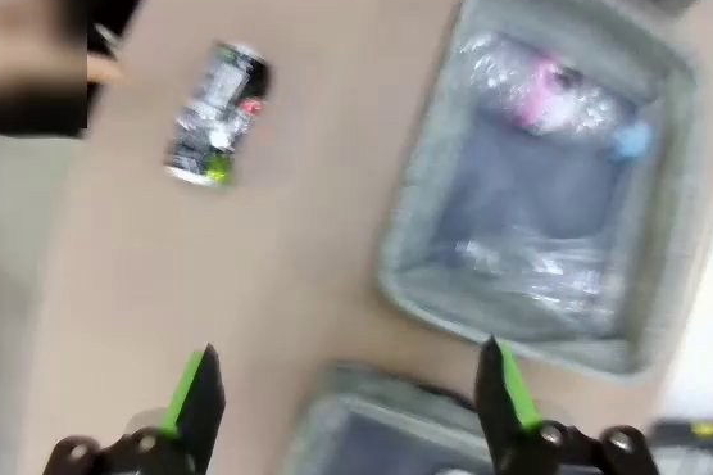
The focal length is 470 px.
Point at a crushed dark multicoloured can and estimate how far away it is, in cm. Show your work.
Pixel: (217, 112)
Opposite edges: (189, 182), (246, 46)
Apparent span = √((246 − 189)² + (182 − 46)²) = 147 px
Real span ≈ 11.2 cm
Depth = focal length × real span ÷ apparent span = 470 × 11.2 ÷ 147 = 35.8 cm
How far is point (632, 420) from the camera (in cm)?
34.7
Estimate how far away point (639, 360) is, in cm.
28.0
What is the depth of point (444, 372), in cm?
36.6
